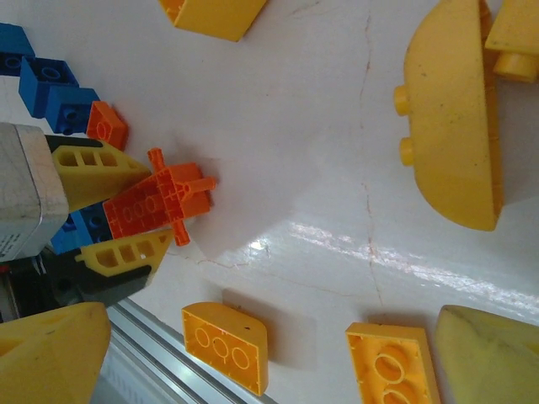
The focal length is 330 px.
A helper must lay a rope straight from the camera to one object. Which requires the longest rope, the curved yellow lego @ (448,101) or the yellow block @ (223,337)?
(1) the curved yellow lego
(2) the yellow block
2
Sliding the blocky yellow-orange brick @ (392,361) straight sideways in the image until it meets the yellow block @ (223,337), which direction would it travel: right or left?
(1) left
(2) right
1
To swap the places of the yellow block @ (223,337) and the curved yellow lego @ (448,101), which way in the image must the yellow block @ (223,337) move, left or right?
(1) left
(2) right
2
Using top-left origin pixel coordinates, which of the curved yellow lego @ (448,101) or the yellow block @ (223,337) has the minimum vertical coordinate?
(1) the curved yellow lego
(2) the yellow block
1
